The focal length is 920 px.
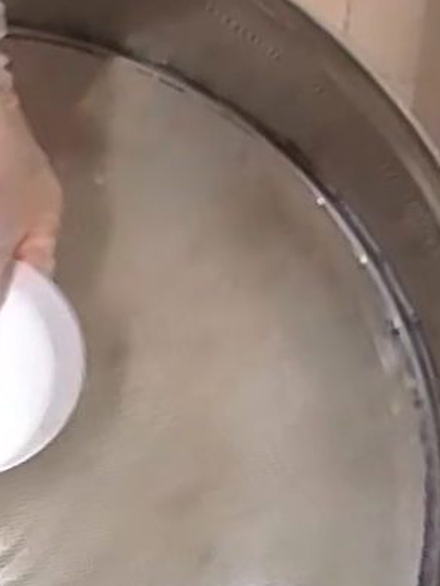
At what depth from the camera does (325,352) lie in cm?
47.2

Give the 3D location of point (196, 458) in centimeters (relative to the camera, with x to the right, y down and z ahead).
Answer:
(-1.1, 8.0, 44.3)

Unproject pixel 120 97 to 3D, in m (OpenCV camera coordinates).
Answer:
(-0.055, -0.106, 0.519)

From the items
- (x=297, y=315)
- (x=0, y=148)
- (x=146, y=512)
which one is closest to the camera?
(x=0, y=148)

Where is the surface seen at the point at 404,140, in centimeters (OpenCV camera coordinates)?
(7.5, -6.2, 40.2)

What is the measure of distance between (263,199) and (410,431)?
14.1 cm

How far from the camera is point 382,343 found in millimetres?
479

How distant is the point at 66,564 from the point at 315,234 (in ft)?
0.69

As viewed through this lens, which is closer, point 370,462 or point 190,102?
point 370,462

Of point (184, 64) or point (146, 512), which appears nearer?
point (146, 512)

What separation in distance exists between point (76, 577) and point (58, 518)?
30mm

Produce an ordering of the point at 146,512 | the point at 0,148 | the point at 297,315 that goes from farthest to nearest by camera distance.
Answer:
the point at 297,315 > the point at 146,512 > the point at 0,148

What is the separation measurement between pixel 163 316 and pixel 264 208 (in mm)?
80

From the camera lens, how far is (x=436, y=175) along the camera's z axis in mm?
393

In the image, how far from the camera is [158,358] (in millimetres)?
460

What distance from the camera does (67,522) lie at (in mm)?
430

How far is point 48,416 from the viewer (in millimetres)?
379

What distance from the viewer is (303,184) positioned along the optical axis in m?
0.50

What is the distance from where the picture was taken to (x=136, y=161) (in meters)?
0.50

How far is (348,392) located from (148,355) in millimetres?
101

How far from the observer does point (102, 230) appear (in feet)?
1.59

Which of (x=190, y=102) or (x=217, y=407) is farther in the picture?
(x=190, y=102)

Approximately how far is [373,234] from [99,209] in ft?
0.47
